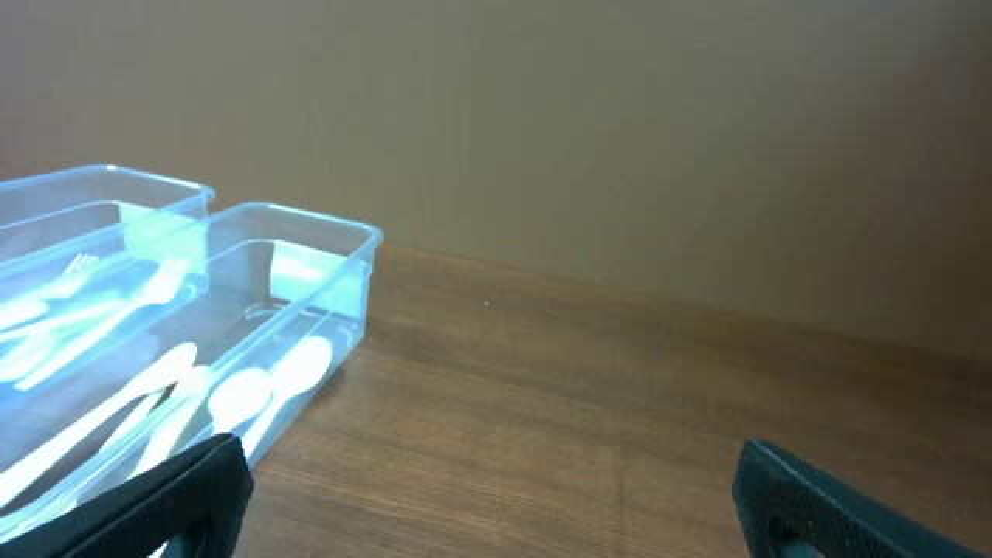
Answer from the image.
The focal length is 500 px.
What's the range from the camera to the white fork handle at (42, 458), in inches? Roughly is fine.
~11 inches

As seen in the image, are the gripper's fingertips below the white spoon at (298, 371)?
yes

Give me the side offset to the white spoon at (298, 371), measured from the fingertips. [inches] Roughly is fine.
6 inches left

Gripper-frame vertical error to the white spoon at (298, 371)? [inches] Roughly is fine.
6 inches down

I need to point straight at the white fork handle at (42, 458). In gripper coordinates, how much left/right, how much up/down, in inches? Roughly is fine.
10 inches left and 5 inches down

